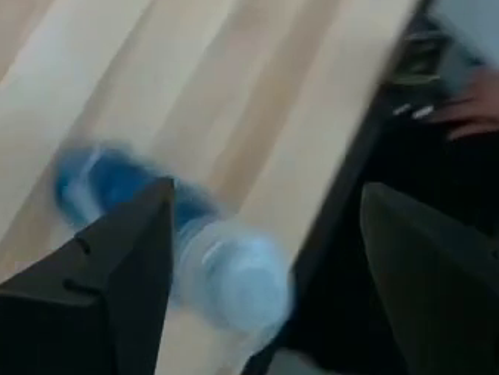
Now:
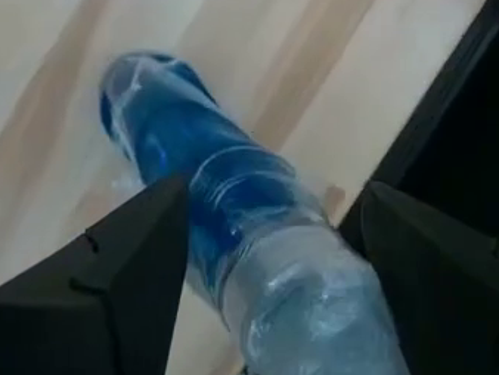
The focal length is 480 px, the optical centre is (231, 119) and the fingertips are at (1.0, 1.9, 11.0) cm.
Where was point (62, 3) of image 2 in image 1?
[59, 123]
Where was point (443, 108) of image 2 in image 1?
[349, 188]
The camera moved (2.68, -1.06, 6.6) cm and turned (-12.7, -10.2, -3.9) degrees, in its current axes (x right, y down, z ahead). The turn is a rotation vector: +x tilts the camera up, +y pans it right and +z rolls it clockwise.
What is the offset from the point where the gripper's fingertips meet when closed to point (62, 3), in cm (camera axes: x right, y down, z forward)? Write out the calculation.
In image 1: (59, 123)
Lens distortion: small
Corrected for the turn = (59, 123) rotated by (12.7, 10.2, 3.9) degrees = (151, 8)
Disparity in x = 151 - 62 = 89 px
Pixels from centre = 151 - 231 = -80 px
Depth = (focal length * move right - pixels from centre * move ahead) / disparity = (480 * 2.68 - (-80) * 6.6) / 89 = (1286.4 - (-528)) / 89 = 1814.4 / 89 = 20.4 cm
Right of the camera = (x - centre x) * depth / focal length = (62 - 231) * 20.4 / 480 = -7.2 cm
Down from the camera = (y - centre y) * depth / focal length = (3 - 119) * 20.4 / 480 = -4.9 cm
From the fingertips = (right, down, depth) - fingertips = (-7.2, -4.9, 20.4) - (1.0, 1.9, 11.0) = (-8.2, -6.8, 9.4) cm
Is that point where the fingertips would close? no
